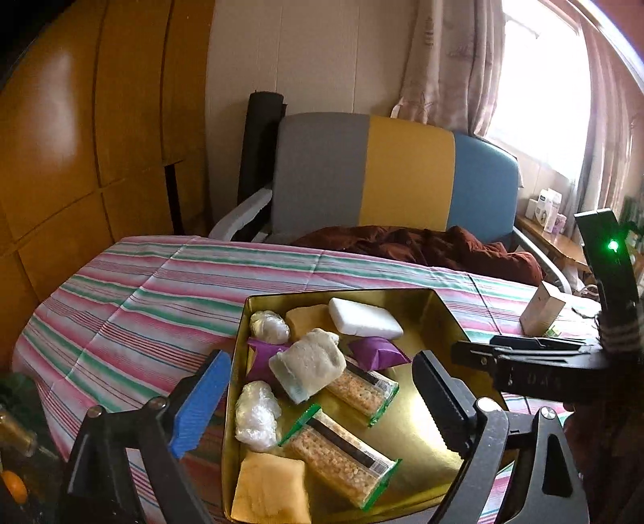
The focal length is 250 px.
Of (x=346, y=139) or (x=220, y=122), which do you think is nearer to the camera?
(x=346, y=139)

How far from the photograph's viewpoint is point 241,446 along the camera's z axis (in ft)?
0.605

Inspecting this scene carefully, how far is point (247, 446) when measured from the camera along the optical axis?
183 mm

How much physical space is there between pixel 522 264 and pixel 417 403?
57.2cm

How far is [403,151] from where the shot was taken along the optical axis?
85.7cm

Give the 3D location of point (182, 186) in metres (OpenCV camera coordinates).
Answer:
(-0.687, -0.481, 1.029)

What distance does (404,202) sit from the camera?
0.923m

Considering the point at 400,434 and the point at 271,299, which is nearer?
the point at 400,434

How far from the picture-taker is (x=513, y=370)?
9.3 cm

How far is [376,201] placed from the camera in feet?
3.086

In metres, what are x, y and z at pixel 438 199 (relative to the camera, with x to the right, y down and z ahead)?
(0.487, -0.341, 0.896)

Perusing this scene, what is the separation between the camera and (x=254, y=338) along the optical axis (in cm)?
29.1

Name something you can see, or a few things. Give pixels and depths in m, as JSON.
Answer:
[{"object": "striped tablecloth", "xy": [152, 306], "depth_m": 0.362}, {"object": "rolled sock", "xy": [307, 362], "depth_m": 0.234}, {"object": "gold tin", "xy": [447, 318], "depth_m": 0.310}]

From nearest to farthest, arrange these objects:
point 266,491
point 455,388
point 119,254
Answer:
point 455,388, point 266,491, point 119,254

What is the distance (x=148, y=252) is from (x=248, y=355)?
45.1cm

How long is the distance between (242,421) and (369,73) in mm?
1363

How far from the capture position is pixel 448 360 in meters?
0.296

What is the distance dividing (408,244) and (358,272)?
0.332 metres
